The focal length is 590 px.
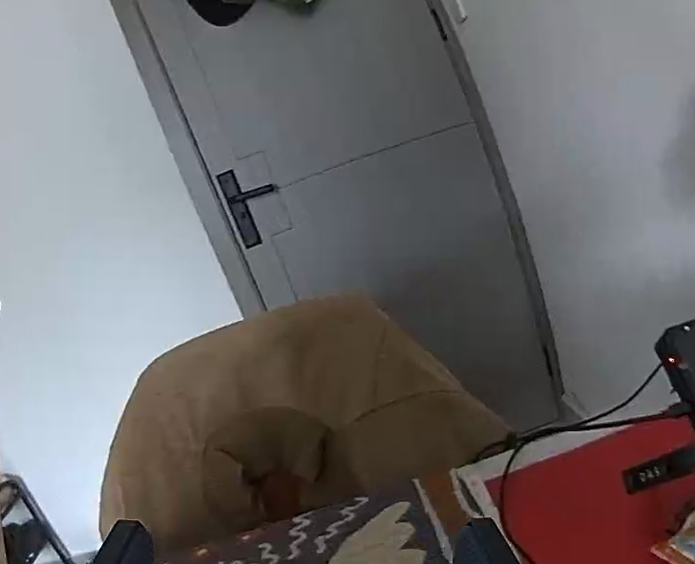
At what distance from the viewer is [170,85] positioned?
1.58m

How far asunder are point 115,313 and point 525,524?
153.9 centimetres

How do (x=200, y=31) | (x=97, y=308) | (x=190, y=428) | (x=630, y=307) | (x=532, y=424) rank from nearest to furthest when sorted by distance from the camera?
1. (x=190, y=428)
2. (x=630, y=307)
3. (x=200, y=31)
4. (x=97, y=308)
5. (x=532, y=424)

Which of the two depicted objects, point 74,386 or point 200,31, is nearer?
point 200,31

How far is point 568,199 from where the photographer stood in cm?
129.9

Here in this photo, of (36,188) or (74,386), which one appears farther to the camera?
(74,386)

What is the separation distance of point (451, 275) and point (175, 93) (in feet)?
3.17

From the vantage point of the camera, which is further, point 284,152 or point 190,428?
point 284,152

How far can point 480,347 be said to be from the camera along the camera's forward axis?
70.98 inches

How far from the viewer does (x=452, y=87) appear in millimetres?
1644

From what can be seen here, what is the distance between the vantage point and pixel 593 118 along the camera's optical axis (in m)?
1.03

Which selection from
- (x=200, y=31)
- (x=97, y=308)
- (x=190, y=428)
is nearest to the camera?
(x=190, y=428)

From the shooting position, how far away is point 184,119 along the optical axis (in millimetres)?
1605

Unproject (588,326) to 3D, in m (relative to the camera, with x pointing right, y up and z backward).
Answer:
(0.625, -0.098, -1.436)

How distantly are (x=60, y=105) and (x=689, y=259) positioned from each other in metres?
1.66

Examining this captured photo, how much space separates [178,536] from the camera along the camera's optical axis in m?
0.70

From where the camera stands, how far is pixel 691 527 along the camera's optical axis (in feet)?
1.14

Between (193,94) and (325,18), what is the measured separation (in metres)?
0.43

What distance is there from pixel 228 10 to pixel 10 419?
150.5 centimetres

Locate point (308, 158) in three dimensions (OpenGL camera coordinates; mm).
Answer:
(-106, 353, -1656)

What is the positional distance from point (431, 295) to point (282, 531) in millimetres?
1273

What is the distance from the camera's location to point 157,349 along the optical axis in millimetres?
1739

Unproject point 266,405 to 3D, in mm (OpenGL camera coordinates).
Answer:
(-101, -154, -724)
